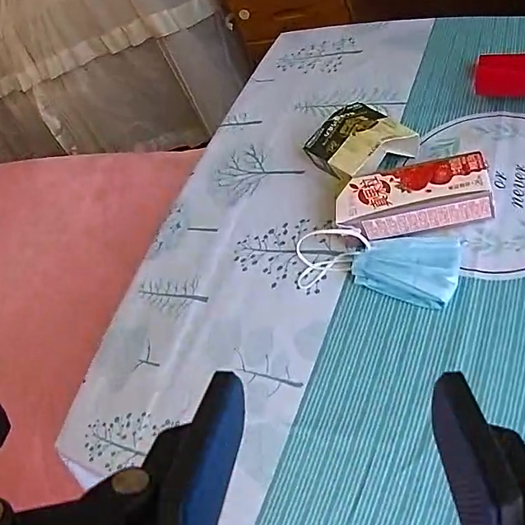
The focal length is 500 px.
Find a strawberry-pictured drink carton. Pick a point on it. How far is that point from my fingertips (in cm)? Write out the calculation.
Where the fingertips would meet: at (341, 391), depth ≈ 12.9 cm
Strawberry-pictured drink carton: at (418, 196), depth ≈ 42.0 cm
Forward = object depth - fingertip depth = 42.0 - 12.9 = 29.1 cm
Right of the fingertips ≈ 6.7 cm
Down from the fingertips ≈ -8.4 cm
Total distance = √(forward² + right² + down²) = √(29.1² + 6.7² + (-8.4)²) = 31.0 cm
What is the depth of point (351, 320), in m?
0.420
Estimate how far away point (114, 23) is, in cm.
123.9
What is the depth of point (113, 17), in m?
1.222
